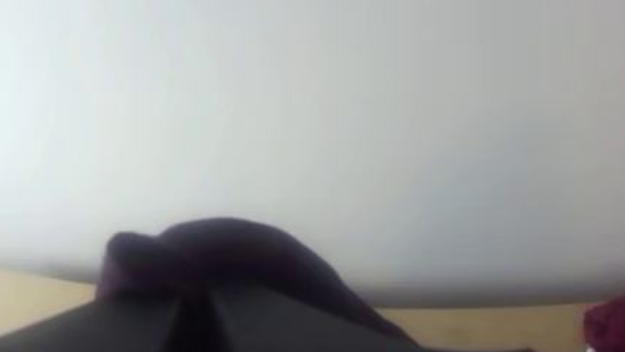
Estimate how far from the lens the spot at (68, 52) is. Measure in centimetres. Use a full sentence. Relative to the camera, the spot at (68, 52) sits at a depth of 70.4 cm.
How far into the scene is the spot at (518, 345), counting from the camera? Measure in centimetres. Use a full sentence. Seen from the camera, the spot at (518, 345) lies at a depth of 54.6 cm.
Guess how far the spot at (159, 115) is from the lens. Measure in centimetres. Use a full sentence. Along the camera's viewing axis, the spot at (159, 115) is 72.0 cm out.
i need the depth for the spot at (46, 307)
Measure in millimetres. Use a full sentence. The spot at (46, 307) is at a depth of 760 mm.
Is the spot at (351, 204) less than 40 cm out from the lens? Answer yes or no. no
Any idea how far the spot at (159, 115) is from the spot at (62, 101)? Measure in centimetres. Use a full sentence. The direct distance between the spot at (159, 115) and the spot at (62, 101) works out to 19.3 cm.
